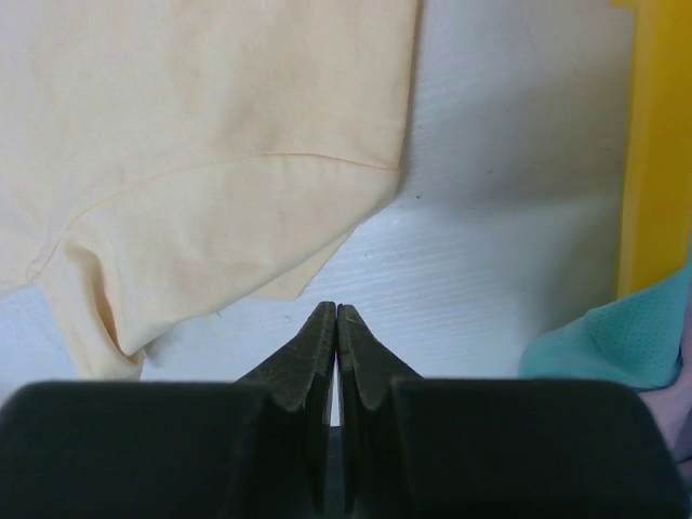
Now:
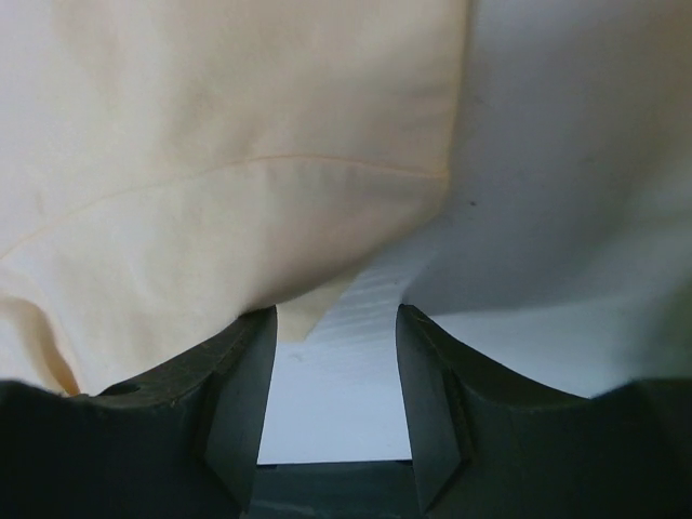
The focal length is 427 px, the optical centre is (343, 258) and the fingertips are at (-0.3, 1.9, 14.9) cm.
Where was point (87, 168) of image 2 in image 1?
[161, 151]
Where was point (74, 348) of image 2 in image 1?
[122, 285]
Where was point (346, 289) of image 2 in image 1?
[330, 258]
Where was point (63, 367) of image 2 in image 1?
[106, 307]
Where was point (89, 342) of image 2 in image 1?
[138, 278]
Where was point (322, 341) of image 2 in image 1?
[307, 304]
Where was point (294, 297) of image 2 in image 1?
[294, 264]
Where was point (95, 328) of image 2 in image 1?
[145, 267]
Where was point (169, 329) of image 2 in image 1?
[198, 271]
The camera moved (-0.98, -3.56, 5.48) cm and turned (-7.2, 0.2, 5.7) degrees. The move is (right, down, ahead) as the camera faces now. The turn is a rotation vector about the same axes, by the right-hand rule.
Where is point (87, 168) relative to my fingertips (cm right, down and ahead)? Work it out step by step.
Same point in image 1: (161, 151)
Lens distortion: small
Corrected for the turn = (161, 151) rotated by (7.2, -0.2, -5.7) degrees = (139, 112)
Parallax in y = 112 − 168 = -56 px
Pixels from centre = 112 − 258 = -146 px
Depth = (focal length × move down − pixels from centre × move ahead) ÷ parallax = (427 × (-3.56) − (-146) × 5.48) ÷ (-56) = (-1520.12 − (-800.08)) ÷ (-56) = -720.04 ÷ (-56) = 12.9 cm
Right of the camera ≈ -7.9 cm
Down from the camera ≈ -2.8 cm
Offset = (right, down, depth) − fingertips = (-7.9, -2.8, 12.9) − (-0.3, 1.9, 14.9) = (-7.6, -4.7, -2.0) cm
Between the fingers? no
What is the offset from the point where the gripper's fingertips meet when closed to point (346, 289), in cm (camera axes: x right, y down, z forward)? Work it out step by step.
Same point in image 1: (330, 258)
Lens distortion: small
Corrected for the turn = (330, 258) rotated by (7.2, -0.2, -5.7) degrees = (326, 206)
Parallax in y = 206 − 289 = -83 px
Pixels from centre = 206 − 258 = -52 px
Depth = (focal length × move down − pixels from centre × move ahead) ÷ parallax = (427 × (-3.56) − (-52) × 5.48) ÷ (-83) = (-1520.12 − (-284.96)) ÷ (-83) = -1235.16 ÷ (-83) = 14.9 cm
Right of the camera = (x − centre x) × depth ÷ focal length = (346 − 343) × 14.9 ÷ 427 = 0.1 cm
Down from the camera = (y − centre y) × depth ÷ focal length = (289 − 258) × 14.9 ÷ 427 = 1.1 cm
Offset = (right, down, depth) − fingertips = (0.1, 1.1, 14.9) − (-0.3, 1.9, 14.9) = (0.4, -0.8, 0.0) cm
Between the fingers? maybe
